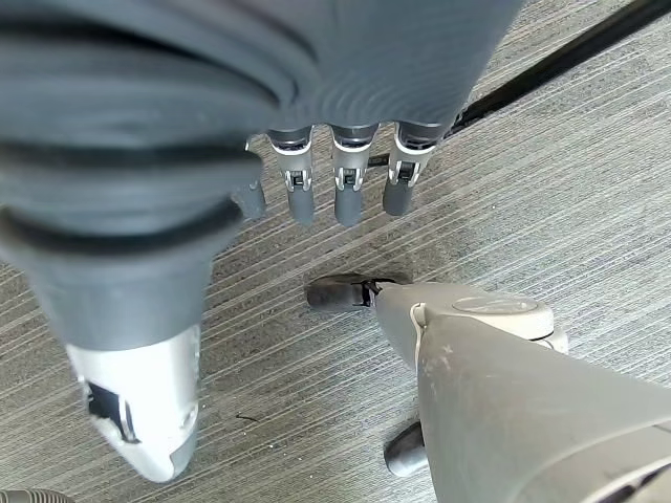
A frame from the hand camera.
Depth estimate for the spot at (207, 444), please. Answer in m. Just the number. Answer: 0.608
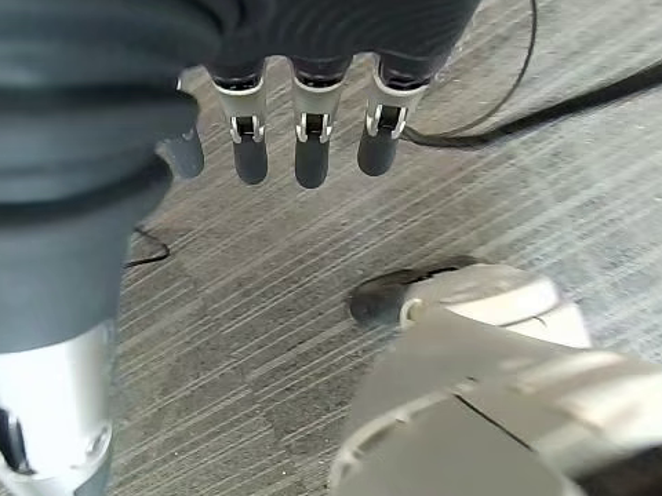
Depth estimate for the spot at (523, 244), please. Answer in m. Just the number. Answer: 0.611
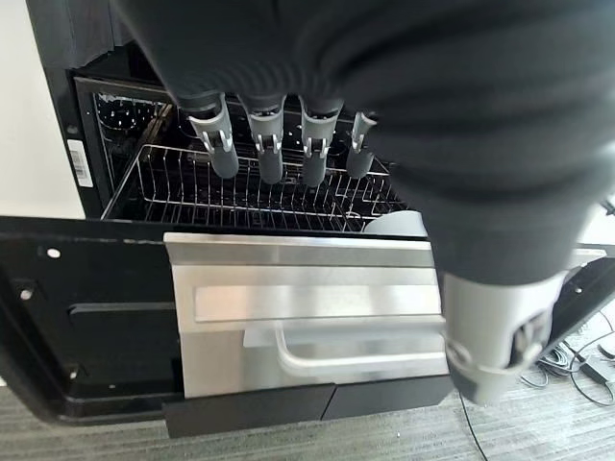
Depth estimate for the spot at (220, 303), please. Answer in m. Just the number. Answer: 0.215
